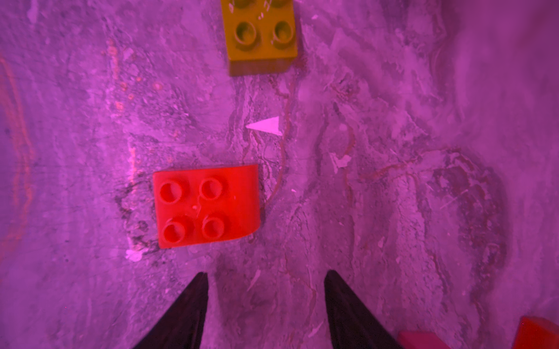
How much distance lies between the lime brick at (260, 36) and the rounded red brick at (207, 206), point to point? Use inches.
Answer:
~3.0 inches
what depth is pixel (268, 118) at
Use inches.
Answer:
~4.4 inches
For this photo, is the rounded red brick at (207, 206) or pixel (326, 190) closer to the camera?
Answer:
the rounded red brick at (207, 206)
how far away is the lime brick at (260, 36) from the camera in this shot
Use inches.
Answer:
~3.5 inches
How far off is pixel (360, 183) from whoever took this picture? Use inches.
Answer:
~4.9 inches
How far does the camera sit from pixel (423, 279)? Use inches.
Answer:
~5.6 inches
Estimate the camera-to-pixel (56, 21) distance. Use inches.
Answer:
~3.5 inches
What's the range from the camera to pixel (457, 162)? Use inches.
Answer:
~5.5 inches
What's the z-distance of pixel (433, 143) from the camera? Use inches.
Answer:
~5.3 inches
